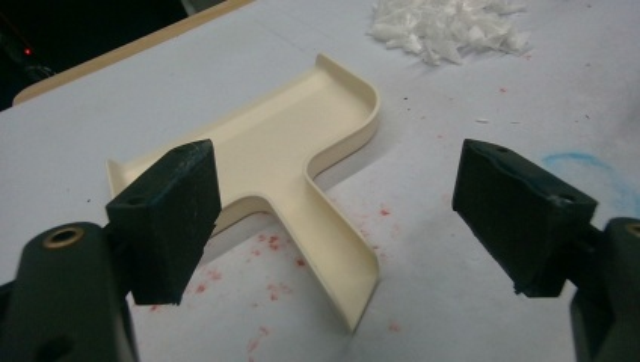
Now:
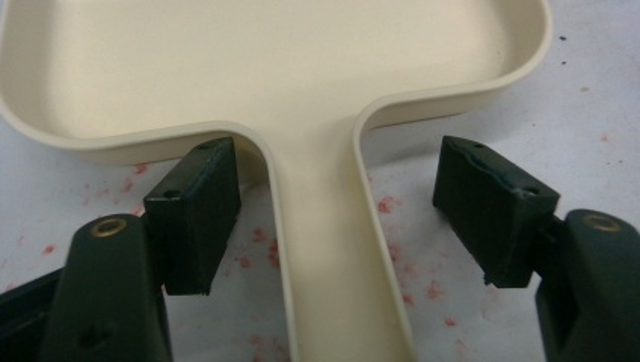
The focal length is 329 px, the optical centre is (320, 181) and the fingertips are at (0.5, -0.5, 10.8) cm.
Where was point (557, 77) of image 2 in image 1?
[407, 116]
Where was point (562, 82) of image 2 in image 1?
[410, 118]
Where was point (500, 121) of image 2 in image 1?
[381, 146]
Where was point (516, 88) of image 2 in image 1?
[386, 128]
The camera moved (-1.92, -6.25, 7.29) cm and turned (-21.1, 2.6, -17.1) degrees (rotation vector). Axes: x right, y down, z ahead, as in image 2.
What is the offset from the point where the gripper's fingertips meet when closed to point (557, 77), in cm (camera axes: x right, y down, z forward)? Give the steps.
In image 1: (407, 116)
Lens distortion: small
With the camera's turn undone = (407, 116) rotated by (21.1, -2.6, 17.1) degrees = (439, 10)
Disparity in x = 439 - 557 = -118 px
Pixels from centre = 439 - 320 = 119 px
Depth = (focal length × move right - pixels from centre × move ahead) / disparity = (329 × (-1.92) - 119 × 7.29) / (-118) = (-631.68 - 867.51) / (-118) = -1499.19 / (-118) = 12.7 cm
Right of the camera ≈ 9.3 cm
Down from the camera ≈ -4.1 cm
From the fingertips = (right, down, depth) - fingertips = (9.3, -4.1, 12.7) - (0.5, -0.5, 10.8) = (8.8, -3.6, 1.9) cm
Is that point where the fingertips would close? no
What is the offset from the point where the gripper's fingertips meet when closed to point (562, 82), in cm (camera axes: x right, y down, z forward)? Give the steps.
In image 1: (410, 118)
Lens distortion: small
With the camera's turn undone = (410, 118) rotated by (21.1, -2.6, 17.1) degrees = (441, 13)
Disparity in x = 441 - 562 = -121 px
Pixels from centre = 441 - 320 = 121 px
Depth = (focal length × move right - pixels from centre × move ahead) / disparity = (329 × (-1.92) - 121 × 7.29) / (-121) = (-631.68 - 882.09) / (-121) = -1513.77 / (-121) = 12.5 cm
Right of the camera = (x - centre x) × depth / focal length = (562 - 320) × 12.5 / 329 = 9.2 cm
Down from the camera = (y - centre y) × depth / focal length = (82 - 181) × 12.5 / 329 = -3.8 cm
From the fingertips = (right, down, depth) - fingertips = (9.2, -3.8, 12.5) - (0.5, -0.5, 10.8) = (8.7, -3.3, 1.7) cm
Is that point where the fingertips would close? no
